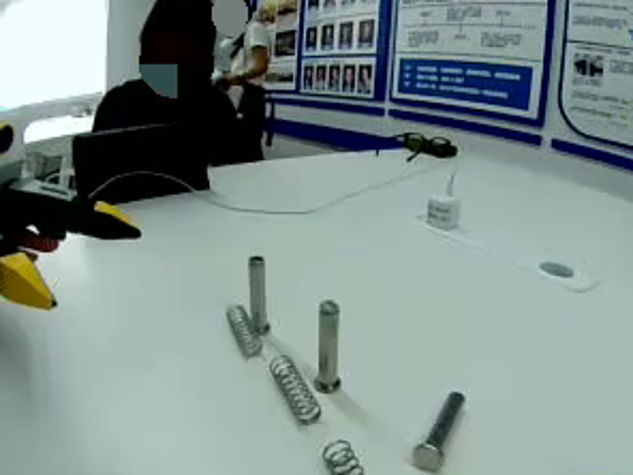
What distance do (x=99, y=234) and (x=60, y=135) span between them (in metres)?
1.923

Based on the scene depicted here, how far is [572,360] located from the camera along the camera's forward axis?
28.9 centimetres

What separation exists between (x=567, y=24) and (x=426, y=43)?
3.213 ft

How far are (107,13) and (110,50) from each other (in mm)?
391

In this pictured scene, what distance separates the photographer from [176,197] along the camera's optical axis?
70.3 cm

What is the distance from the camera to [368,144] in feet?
10.828

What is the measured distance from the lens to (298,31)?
378.4cm

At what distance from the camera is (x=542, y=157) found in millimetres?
2145

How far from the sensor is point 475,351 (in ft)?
1.003

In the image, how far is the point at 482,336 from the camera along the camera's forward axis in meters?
0.325

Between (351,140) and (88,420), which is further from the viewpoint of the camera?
(351,140)

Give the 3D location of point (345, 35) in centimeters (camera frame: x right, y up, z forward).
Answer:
(18.5, 157.8, 326.3)

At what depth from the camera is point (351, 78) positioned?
330.2 cm

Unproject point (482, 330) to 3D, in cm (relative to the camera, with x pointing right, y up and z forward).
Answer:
(13.1, -7.3, 33.5)

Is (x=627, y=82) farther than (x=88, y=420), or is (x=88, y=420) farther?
(x=627, y=82)

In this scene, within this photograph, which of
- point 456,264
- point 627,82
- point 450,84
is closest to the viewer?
point 456,264

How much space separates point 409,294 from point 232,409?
203mm

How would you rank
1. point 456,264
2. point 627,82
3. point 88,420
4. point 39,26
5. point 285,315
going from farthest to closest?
point 39,26
point 627,82
point 456,264
point 285,315
point 88,420

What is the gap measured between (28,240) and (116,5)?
465.0cm

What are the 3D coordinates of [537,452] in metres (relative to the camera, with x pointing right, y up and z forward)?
(0.121, -0.119, 0.208)

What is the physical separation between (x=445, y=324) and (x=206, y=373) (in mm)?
188

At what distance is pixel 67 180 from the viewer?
195.0 centimetres

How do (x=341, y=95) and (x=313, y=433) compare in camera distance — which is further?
(x=341, y=95)
